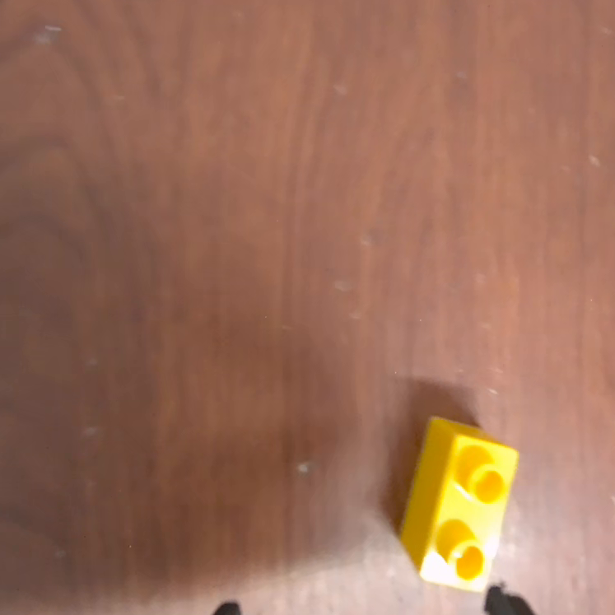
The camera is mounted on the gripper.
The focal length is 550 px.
The photo places the loose small yellow lego brick seen at (459, 505) at a depth of 124 mm.
The estimated width of the loose small yellow lego brick seen at (459, 505) is 23 mm.
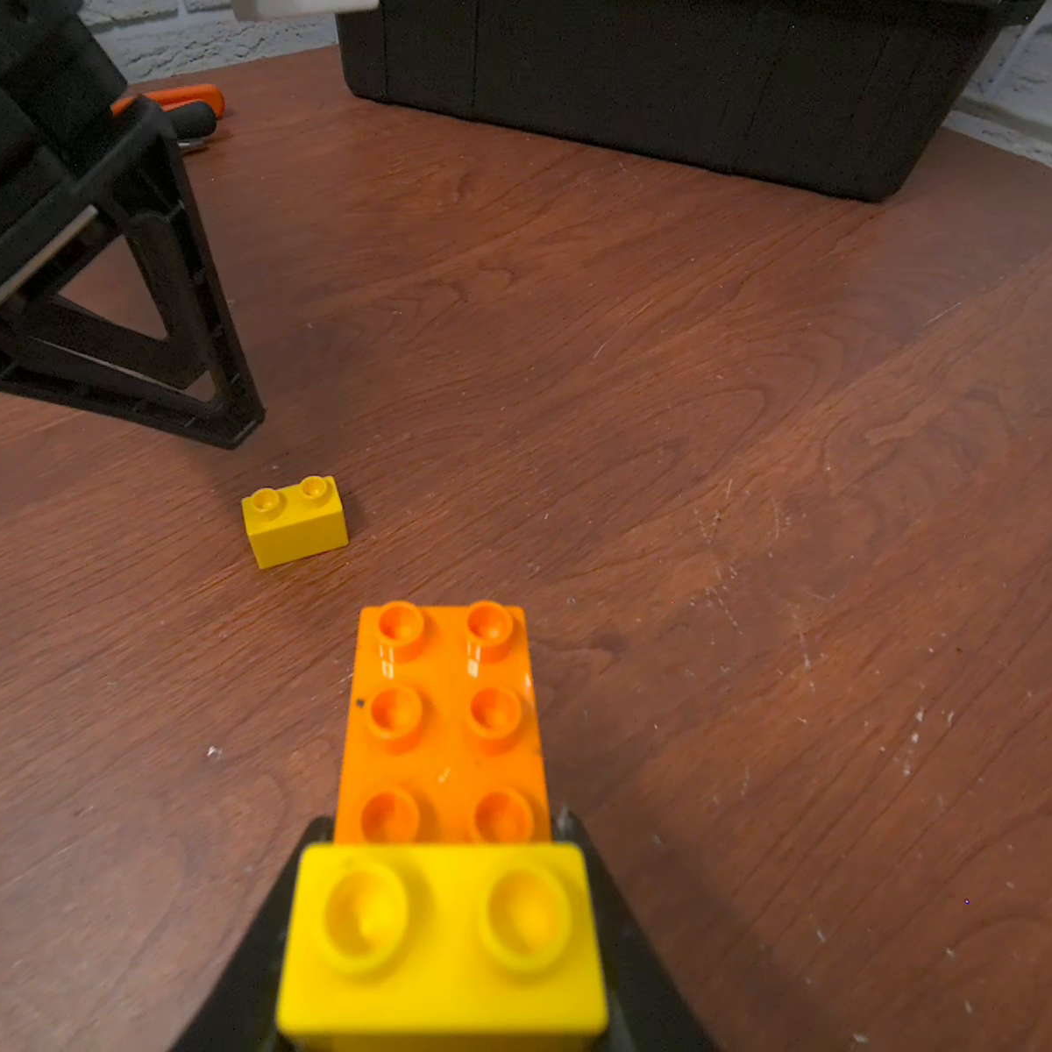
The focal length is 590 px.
The photo places the carrot seen at (443, 720) at a depth of 89 mm.
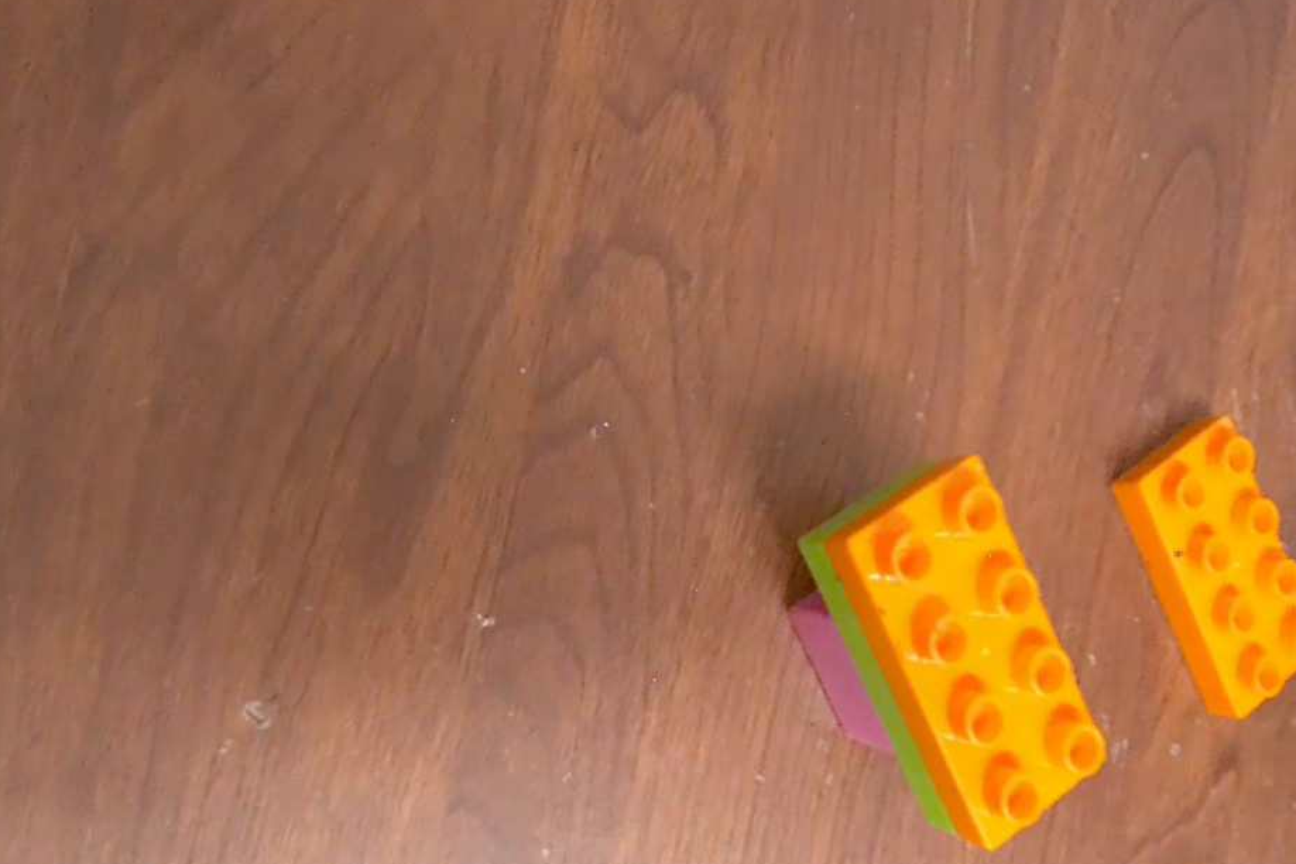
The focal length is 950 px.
The photo places the loose orange brick seen at (1221, 566) at a depth of 227 mm.
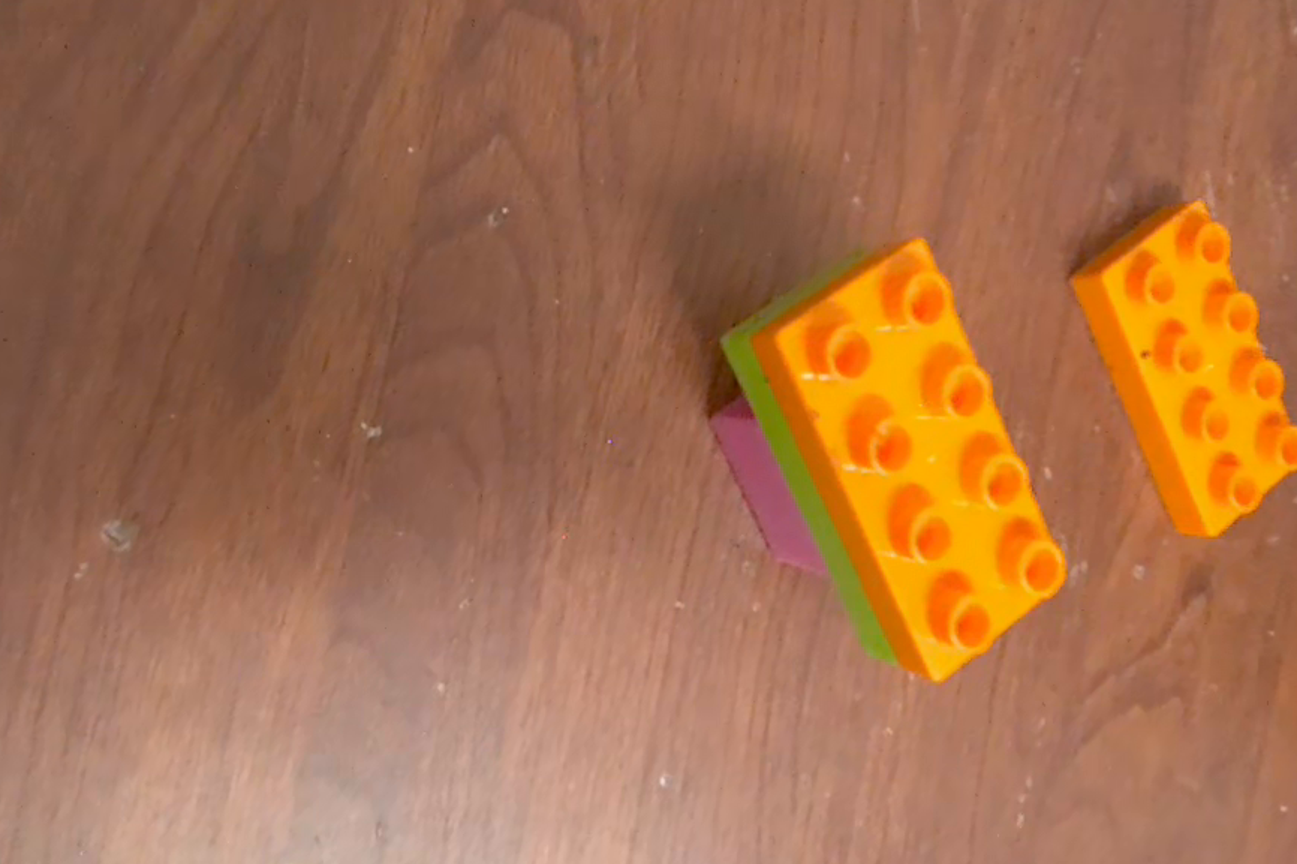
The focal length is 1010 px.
The photo places the half-built carrot seen at (905, 446) at a depth of 163 mm.
